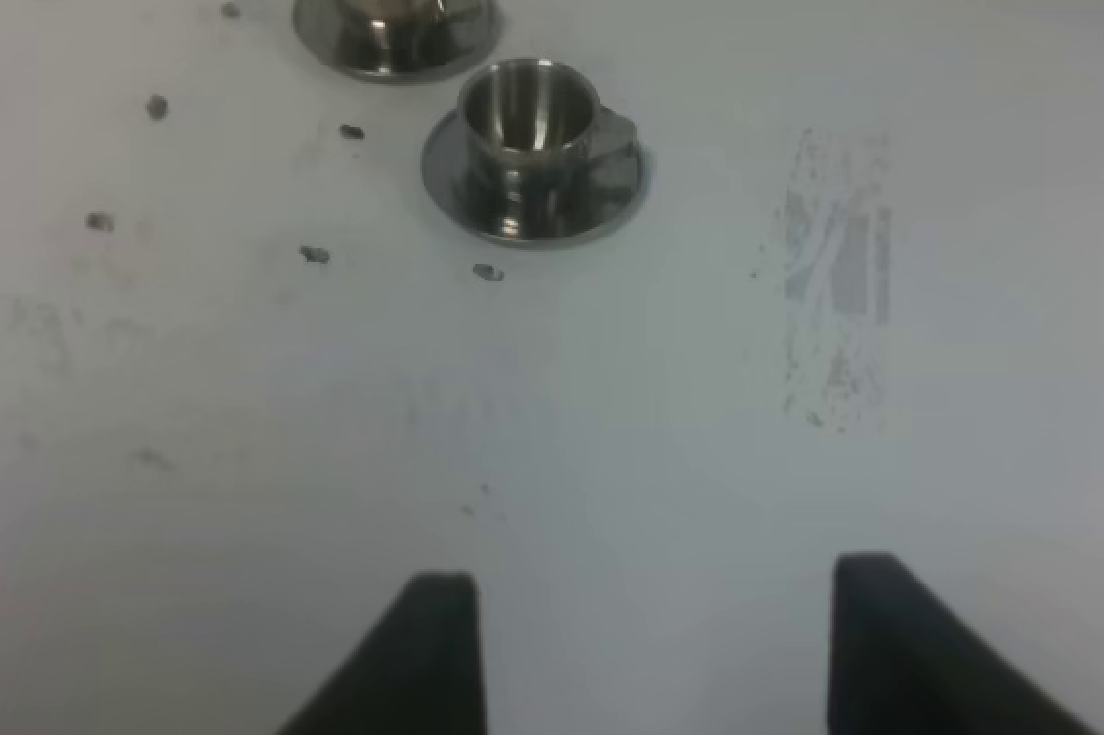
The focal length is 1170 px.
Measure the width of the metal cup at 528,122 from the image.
5.5 centimetres
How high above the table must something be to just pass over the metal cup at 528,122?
4.3 centimetres
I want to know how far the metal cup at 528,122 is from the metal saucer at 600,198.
4.4 centimetres
